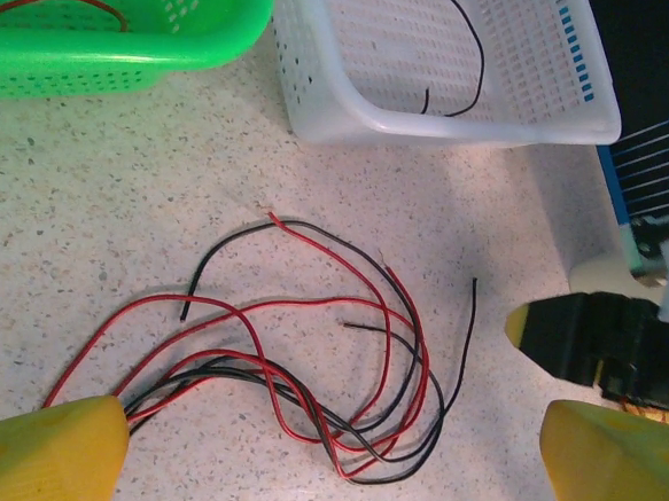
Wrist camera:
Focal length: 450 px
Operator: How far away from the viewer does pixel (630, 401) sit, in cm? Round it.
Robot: ~28 cm
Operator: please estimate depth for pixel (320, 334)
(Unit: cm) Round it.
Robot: ~32 cm
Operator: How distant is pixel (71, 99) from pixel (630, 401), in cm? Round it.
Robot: ~39 cm
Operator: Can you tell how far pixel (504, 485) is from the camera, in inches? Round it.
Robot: ~15 in
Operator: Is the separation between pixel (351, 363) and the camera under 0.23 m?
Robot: no
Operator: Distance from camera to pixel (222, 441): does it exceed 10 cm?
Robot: yes
